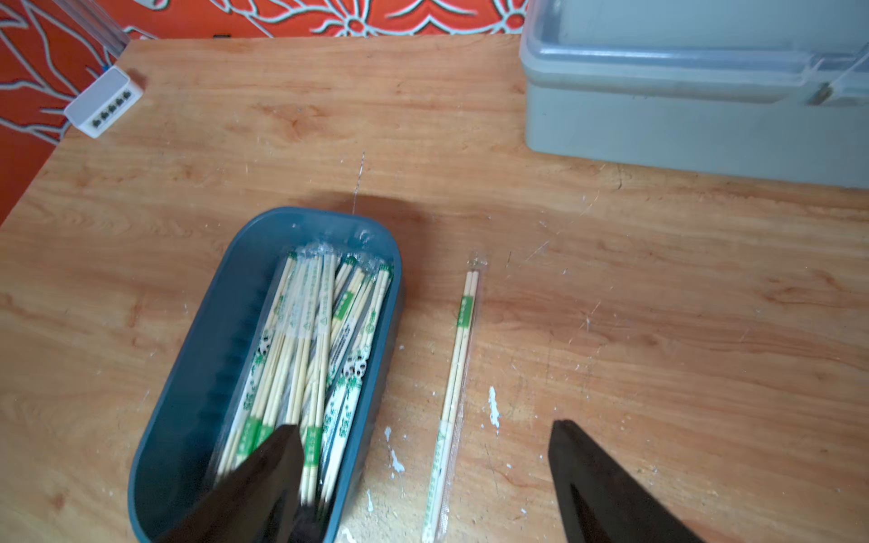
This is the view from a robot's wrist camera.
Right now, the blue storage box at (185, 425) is 261 millimetres from the gripper tips.
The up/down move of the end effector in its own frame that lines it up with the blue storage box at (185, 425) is 134 millimetres down.
